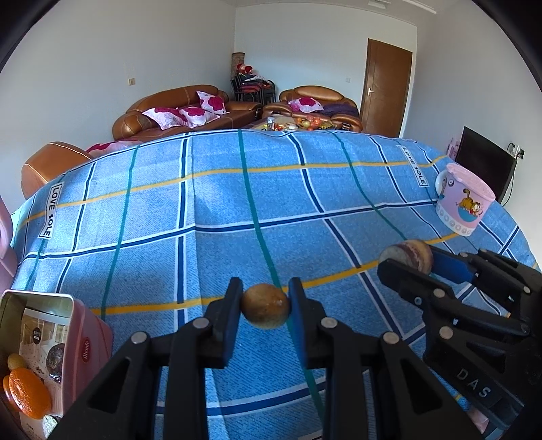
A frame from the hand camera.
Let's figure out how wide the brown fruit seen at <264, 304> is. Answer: about 2.4cm
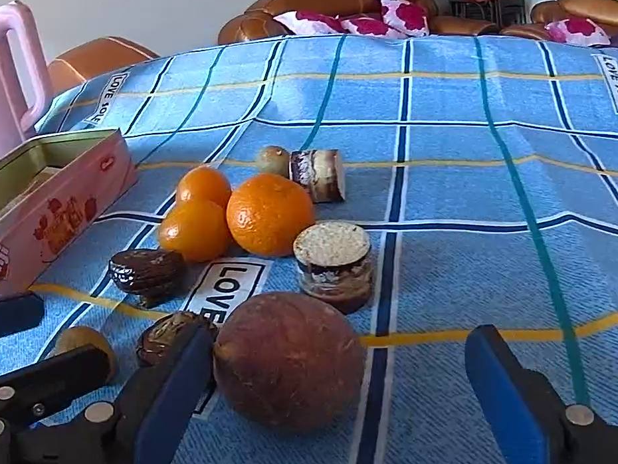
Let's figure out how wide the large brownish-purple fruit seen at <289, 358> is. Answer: about 4.5cm
